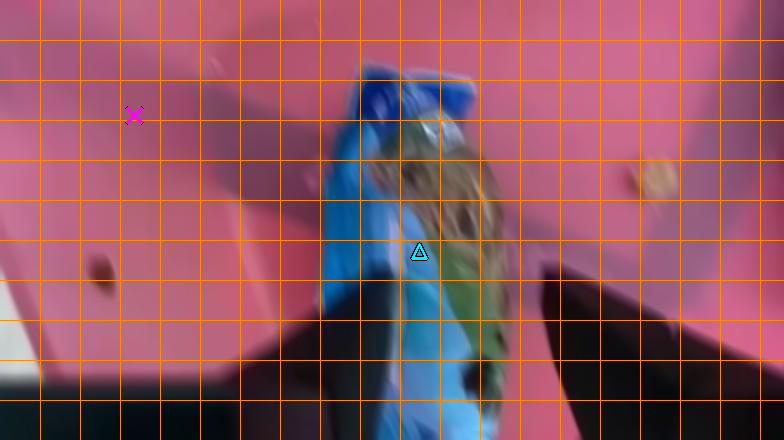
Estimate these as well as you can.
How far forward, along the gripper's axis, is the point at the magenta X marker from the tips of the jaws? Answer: 1.9 centimeters
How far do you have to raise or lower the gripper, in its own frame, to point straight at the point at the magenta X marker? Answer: 3.6 centimeters up
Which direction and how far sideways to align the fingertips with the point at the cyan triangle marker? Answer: 1.1 centimeters to the left
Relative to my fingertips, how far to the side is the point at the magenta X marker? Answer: 8.2 centimeters to the left
